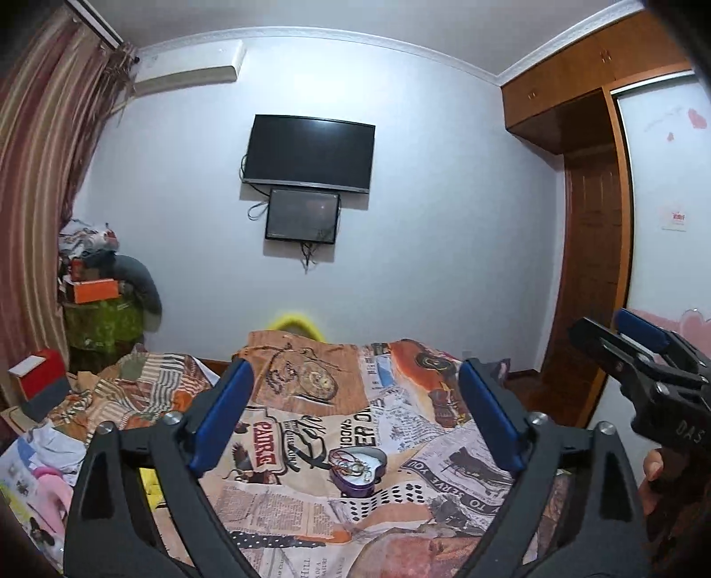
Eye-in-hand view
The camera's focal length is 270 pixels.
Q: farther from camera: the TV near (309, 153) than the spot at (519, 387)? Write 1 for yes and 0 for no.
A: 0
Q: So how far away from us is the printed bedspread near (400, 427) in this picture?
A: 1.7 feet.
Q: Which one is less deep in the scene, the purple heart-shaped tin near (358, 471) or the spot at (445, 80)?
A: The purple heart-shaped tin near (358, 471).
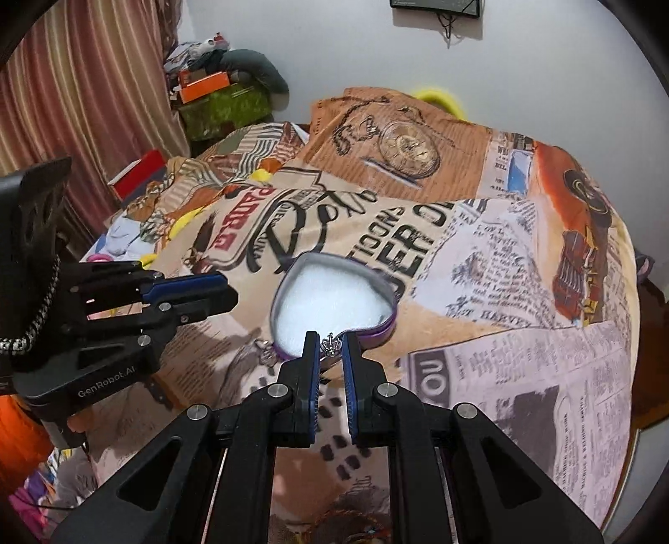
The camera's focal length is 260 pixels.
Q: farther from camera: the spot at (448, 442) than the bedspread near (523, 293)? Write 1 for yes and 0 for no.
A: 0
Q: So how far away from us is the small silver charm near (331, 348) in this picture?
A: 0.4 feet.
Q: Which one is less deep in the scene, the spot at (327, 154) or the spot at (231, 262)?
A: The spot at (231, 262).
